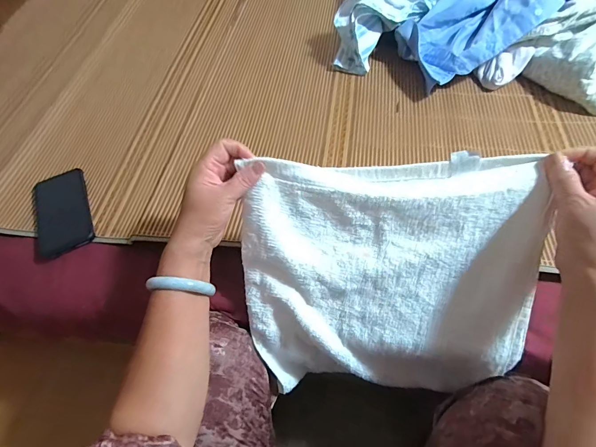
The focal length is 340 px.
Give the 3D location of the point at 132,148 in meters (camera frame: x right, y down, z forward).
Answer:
(-0.301, -0.136, 0.622)

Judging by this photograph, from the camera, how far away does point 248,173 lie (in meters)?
0.383

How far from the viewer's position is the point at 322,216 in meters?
0.394

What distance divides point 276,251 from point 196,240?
9.0 centimetres

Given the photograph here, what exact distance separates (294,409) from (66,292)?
0.485m

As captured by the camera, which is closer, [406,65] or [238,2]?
[406,65]

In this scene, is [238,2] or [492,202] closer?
[492,202]

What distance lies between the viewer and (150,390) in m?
0.344

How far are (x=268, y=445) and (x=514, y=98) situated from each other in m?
0.711

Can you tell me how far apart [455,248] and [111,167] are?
1.840ft

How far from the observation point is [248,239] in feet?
1.339

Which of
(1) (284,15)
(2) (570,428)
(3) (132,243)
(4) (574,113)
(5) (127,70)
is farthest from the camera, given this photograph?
(1) (284,15)

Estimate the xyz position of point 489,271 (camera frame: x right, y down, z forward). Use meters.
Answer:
(0.222, 0.055, 0.398)

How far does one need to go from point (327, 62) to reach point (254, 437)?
687 mm

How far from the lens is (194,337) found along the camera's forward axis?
1.208ft

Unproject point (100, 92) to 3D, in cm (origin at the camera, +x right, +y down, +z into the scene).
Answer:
(-42.4, -28.2, 73.5)

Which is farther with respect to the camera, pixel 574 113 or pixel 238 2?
pixel 238 2

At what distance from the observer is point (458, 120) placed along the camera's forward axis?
24.41 inches

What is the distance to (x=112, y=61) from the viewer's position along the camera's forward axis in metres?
0.786

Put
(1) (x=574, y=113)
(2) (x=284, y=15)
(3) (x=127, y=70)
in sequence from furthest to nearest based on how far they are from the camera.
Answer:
(2) (x=284, y=15) > (3) (x=127, y=70) > (1) (x=574, y=113)

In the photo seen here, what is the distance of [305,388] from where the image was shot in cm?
73.1

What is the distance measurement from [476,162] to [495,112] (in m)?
0.341

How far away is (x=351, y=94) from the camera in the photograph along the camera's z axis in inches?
25.98
